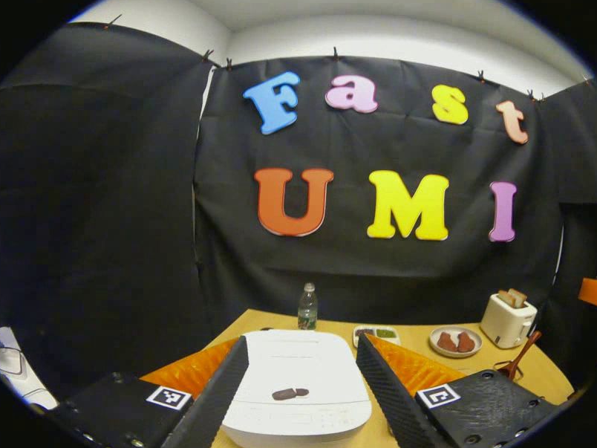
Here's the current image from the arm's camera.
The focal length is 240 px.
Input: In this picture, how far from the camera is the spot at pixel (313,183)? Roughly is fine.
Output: The camera is 36 in from the spot at pixel (313,183).
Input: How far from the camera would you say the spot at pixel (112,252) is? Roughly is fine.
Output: Somewhere near 23 in.
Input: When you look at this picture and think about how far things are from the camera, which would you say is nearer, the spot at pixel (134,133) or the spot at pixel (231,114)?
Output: That's the spot at pixel (134,133).
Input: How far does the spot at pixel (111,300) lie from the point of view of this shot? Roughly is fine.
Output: Close to 22 in.
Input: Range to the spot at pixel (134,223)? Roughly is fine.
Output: Maybe 27 in.
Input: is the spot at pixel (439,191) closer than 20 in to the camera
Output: No
